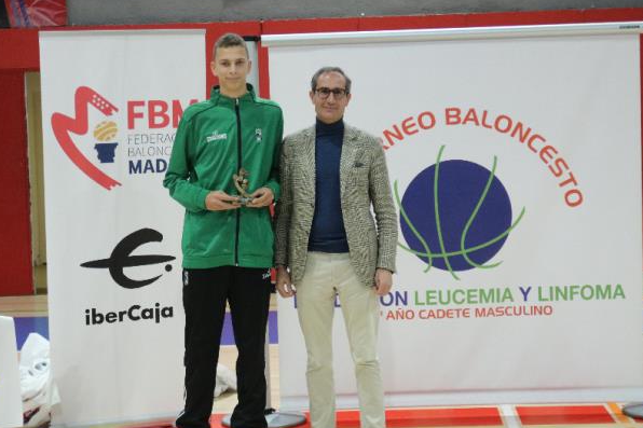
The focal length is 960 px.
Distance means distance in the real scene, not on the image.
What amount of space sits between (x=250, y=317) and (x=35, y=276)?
6.71 m

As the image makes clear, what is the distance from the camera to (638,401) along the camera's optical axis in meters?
4.51

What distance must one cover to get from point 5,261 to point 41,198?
1291mm

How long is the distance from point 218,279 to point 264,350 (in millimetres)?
665

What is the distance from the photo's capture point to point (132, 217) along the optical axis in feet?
14.5

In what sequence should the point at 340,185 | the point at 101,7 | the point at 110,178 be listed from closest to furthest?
1. the point at 340,185
2. the point at 110,178
3. the point at 101,7

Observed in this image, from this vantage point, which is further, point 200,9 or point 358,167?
point 200,9

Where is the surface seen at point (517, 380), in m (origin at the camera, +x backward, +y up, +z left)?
(-4.49, -0.77, -0.91)

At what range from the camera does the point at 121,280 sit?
4414mm

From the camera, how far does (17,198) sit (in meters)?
9.06

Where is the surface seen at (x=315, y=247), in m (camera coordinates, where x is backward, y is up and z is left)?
(-3.73, -0.13, 0.02)

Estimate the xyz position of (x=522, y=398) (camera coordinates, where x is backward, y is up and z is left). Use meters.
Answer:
(-4.50, -0.86, -0.94)

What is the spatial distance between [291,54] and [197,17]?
4547mm

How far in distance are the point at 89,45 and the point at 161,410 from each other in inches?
68.0

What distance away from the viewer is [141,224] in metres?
4.45

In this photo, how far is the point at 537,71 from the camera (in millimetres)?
4415

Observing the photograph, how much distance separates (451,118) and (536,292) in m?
0.89

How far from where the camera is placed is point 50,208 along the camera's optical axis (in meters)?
4.36

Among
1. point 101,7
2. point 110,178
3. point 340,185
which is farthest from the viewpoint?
point 101,7

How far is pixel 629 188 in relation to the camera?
443 centimetres

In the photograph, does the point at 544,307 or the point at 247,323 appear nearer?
the point at 247,323

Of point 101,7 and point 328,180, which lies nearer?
point 328,180

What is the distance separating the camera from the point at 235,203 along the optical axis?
3.57 meters
